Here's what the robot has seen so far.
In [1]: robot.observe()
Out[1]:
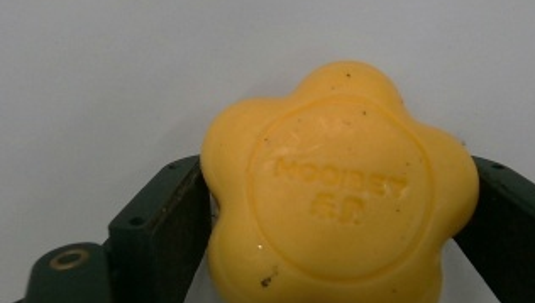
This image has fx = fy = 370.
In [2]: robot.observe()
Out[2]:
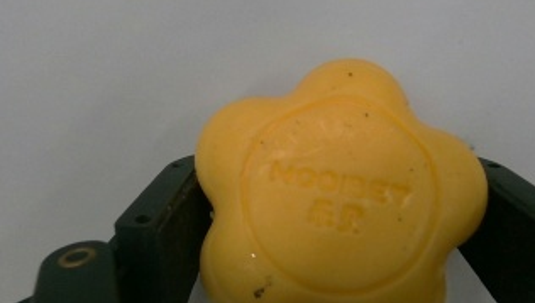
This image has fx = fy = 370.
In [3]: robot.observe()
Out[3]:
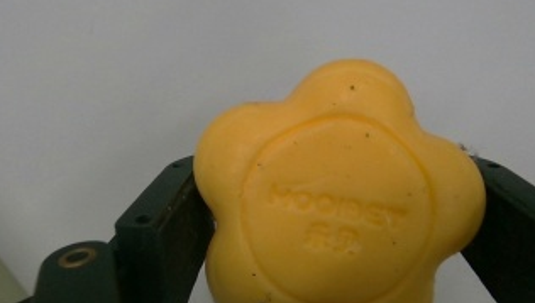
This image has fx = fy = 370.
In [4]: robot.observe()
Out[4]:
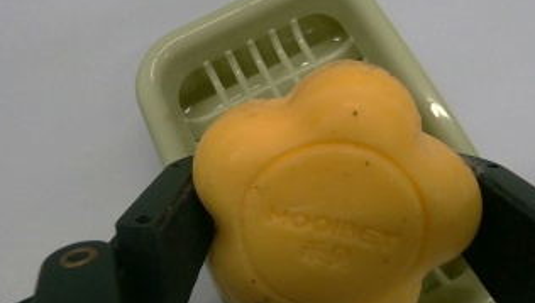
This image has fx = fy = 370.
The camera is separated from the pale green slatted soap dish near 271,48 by 5.4 in.
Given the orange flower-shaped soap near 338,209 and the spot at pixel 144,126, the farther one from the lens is the spot at pixel 144,126.
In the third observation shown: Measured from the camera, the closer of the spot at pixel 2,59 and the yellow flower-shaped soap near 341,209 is the yellow flower-shaped soap near 341,209.
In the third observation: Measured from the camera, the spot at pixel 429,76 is 6.4 in away.
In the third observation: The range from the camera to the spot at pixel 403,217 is 2.6 in.
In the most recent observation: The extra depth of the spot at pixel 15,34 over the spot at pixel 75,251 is 4.1 in.
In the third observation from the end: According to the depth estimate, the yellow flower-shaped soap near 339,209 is 2.4 in from the camera.
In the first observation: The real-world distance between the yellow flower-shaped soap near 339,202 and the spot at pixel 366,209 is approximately 0.2 in.
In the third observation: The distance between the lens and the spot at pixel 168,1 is 7.4 in.
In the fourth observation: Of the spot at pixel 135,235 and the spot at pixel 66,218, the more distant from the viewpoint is the spot at pixel 66,218.
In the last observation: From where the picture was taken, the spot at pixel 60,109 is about 6.3 in away.
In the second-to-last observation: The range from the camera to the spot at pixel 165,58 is 7.0 in.
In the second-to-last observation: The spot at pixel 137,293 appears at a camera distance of 2.7 in.
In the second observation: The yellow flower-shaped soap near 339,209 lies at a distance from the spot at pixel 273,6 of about 3.3 in.
